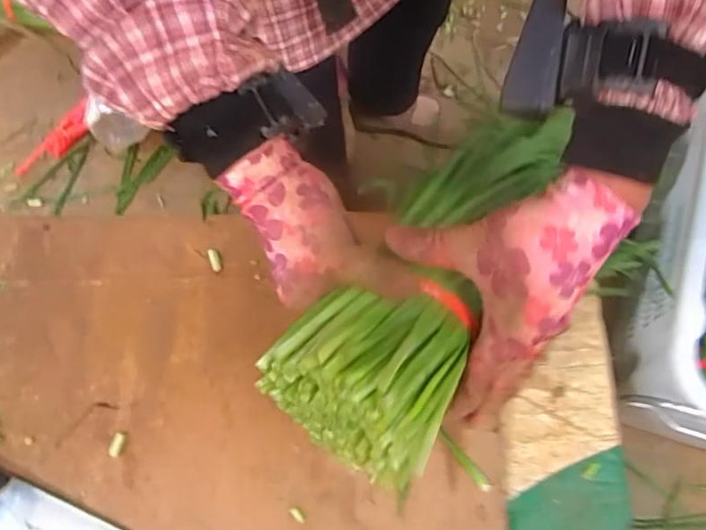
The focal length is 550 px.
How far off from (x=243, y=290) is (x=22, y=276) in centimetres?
22.5

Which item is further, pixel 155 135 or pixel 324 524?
pixel 155 135

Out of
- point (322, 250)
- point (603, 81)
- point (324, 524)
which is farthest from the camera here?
point (324, 524)

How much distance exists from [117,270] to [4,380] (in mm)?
140

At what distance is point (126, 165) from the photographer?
43.58 inches

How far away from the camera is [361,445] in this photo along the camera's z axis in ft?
0.986

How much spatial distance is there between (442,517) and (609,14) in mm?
408

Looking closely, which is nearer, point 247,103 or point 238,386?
point 247,103

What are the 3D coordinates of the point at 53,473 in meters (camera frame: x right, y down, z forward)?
(-0.262, 0.187, 0.523)

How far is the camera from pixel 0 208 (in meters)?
1.101

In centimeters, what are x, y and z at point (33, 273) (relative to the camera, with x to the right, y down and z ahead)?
(-31.8, 1.0, 60.5)

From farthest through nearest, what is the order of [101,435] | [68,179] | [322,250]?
1. [68,179]
2. [101,435]
3. [322,250]

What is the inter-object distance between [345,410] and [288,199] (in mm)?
131

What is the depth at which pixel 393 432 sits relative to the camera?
28.1 cm

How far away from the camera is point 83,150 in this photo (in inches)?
44.10

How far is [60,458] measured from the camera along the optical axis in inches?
20.83

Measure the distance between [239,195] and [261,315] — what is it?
23.2 cm

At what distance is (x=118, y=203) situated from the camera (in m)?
1.094

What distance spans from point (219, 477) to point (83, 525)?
0.382 ft

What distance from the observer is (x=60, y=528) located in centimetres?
50.1

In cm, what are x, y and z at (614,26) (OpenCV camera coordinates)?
(12.9, -11.7, 25.6)

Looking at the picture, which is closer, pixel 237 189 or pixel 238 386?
pixel 237 189

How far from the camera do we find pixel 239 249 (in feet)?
1.903
